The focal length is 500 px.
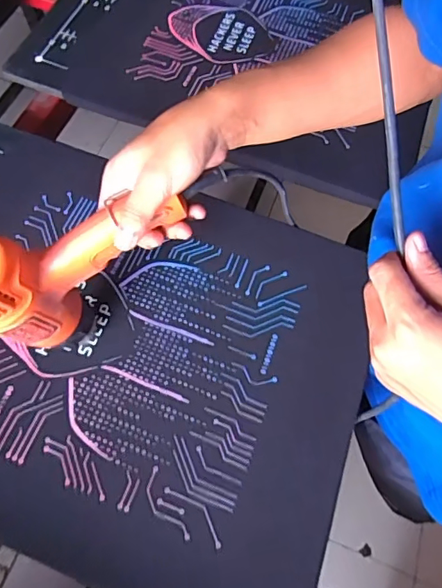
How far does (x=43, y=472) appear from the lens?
53.2 centimetres

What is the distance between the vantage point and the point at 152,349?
1.867 feet

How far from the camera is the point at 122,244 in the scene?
36.8 centimetres

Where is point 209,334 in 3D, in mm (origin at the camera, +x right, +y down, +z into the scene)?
(-12, 39, 573)

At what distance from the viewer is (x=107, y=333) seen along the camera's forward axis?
0.575 meters

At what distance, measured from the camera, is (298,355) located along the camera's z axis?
1.874ft

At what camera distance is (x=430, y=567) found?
1.389 metres

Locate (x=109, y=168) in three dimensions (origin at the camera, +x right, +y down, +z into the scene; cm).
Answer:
(-8.6, -9.8, 37.4)

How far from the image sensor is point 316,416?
55.6cm

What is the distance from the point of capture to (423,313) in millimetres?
306

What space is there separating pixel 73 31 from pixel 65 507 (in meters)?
0.635

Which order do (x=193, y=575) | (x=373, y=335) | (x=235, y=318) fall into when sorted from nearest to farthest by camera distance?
(x=373, y=335) → (x=193, y=575) → (x=235, y=318)

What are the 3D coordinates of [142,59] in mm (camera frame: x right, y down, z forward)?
(-120, -357, 705)

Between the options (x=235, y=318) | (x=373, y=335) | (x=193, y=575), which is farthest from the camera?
(x=235, y=318)

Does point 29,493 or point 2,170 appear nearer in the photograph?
point 29,493

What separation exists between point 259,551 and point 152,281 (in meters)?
0.284

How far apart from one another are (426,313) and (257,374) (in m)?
0.280

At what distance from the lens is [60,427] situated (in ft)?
1.788

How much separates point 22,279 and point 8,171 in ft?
1.098

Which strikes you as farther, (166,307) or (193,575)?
(166,307)

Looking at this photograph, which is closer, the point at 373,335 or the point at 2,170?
the point at 373,335

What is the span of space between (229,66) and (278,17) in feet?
0.452

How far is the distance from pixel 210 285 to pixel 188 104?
274mm
